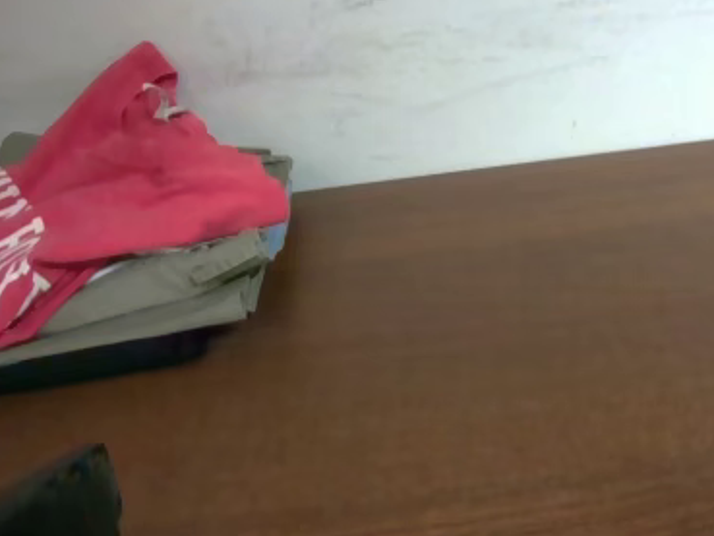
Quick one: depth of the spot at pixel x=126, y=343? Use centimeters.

41.8 centimeters

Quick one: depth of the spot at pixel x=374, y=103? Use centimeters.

59.4 centimeters

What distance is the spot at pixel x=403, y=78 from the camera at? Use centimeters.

57.9 centimeters

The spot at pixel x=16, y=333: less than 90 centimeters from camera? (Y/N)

Y

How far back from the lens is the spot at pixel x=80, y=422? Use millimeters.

396 millimeters

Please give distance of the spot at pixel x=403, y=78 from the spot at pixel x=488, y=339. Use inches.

11.6 inches

